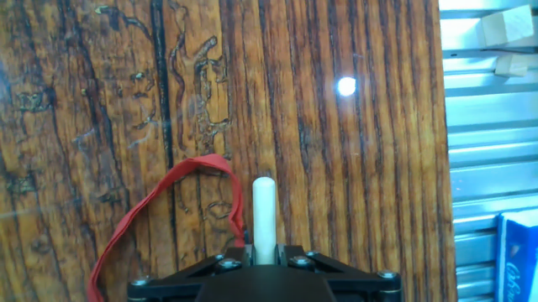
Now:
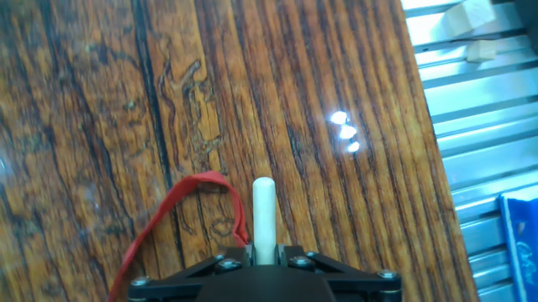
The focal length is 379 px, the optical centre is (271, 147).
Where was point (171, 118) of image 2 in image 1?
[180, 95]
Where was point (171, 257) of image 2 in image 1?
[163, 232]
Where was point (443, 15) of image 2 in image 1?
[478, 21]
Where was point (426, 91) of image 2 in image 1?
[447, 99]
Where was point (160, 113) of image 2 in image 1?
[168, 88]
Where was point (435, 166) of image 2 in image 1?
[442, 177]
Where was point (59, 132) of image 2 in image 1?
[61, 95]
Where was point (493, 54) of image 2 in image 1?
[523, 71]
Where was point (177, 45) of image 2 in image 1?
[194, 18]
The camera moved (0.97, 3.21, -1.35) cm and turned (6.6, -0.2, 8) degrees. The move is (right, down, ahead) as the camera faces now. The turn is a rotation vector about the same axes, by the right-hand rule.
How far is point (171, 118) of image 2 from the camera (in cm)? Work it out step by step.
Match in image 1: (180, 95)
Lens distortion: small
Without the rotation = (180, 95) rotated by (-6.6, 0.2, -8) degrees = (179, 152)
Parallax in y = 152 - 118 = 34 px
Pixels from centre = 152 - 147 = 5 px
Depth = (focal length * move down - pixels from centre * move ahead) / parallax = (379 * 3.21 - 5 * (-1.35)) / 34 = (1216.59 - (-6.75)) / 34 = 1223.34 / 34 = 36.0 cm
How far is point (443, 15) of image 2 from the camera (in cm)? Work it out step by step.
Match in image 1: (478, 21)
Lens distortion: small
Without the rotation = (478, 21) rotated by (-6.6, 0.2, -8) degrees = (457, 41)
Parallax in y = 41 - 15 = 26 px
Pixels from centre = 41 - 147 = -106 px
Depth = (focal length * move down - pixels from centre * move ahead) / parallax = (379 * 3.21 - (-106) * (-1.35)) / 26 = (1216.59 - 143.1) / 26 = 1073.49 / 26 = 41.3 cm
